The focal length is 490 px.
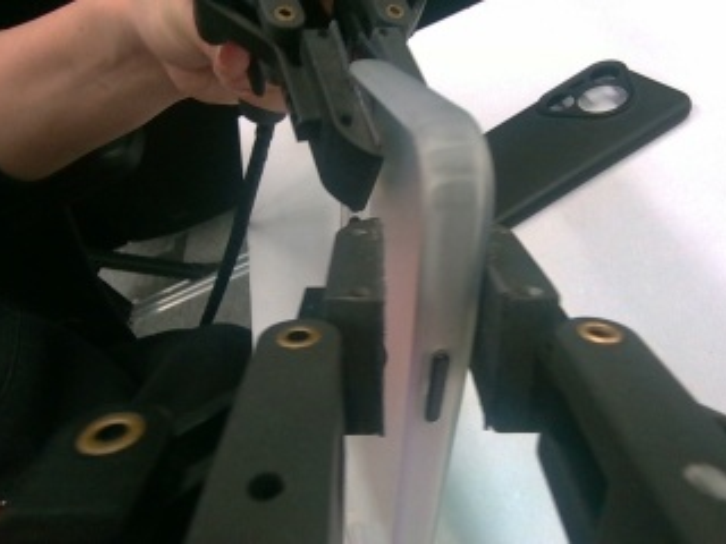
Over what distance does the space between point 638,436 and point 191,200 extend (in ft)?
4.537

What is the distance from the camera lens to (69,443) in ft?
0.190

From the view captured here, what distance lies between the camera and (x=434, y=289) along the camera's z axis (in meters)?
0.085

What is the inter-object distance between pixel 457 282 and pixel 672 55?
0.335 meters

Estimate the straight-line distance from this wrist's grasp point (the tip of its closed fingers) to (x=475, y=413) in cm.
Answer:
12.7

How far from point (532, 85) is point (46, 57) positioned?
0.307 metres

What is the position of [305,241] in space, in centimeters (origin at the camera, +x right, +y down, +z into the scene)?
(-3.9, -2.1, 34.4)

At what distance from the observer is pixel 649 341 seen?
0.685ft

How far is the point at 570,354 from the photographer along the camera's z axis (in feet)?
0.216

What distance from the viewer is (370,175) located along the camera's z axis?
4.62 inches

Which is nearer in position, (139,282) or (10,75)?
(10,75)

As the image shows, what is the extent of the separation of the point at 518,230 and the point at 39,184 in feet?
1.024

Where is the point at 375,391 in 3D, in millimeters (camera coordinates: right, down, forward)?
(2, 19, 78)

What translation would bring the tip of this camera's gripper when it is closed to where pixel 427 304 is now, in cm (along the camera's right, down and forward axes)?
(-0.3, -0.1, -2.6)

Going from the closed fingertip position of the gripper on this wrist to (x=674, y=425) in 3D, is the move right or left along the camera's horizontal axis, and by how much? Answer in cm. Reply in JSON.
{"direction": "right", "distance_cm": 2.0}

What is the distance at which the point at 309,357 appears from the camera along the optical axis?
2.71 inches

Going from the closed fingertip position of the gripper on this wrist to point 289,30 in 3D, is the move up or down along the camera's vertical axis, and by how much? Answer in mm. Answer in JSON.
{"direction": "up", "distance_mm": 75}

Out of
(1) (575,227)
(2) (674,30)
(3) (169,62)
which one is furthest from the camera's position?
(2) (674,30)

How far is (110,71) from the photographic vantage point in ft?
0.890

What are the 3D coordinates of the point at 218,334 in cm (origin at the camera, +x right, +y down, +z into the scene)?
(-9.8, 4.3, 34.1)

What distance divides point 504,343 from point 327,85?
0.084m

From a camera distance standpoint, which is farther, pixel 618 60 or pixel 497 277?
pixel 618 60

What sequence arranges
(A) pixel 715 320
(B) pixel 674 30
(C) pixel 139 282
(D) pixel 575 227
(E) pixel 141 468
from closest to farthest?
(E) pixel 141 468, (A) pixel 715 320, (D) pixel 575 227, (B) pixel 674 30, (C) pixel 139 282

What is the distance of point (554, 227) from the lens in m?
0.267

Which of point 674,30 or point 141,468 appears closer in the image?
point 141,468

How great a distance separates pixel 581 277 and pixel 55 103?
1.001 feet

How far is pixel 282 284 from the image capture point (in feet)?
1.064
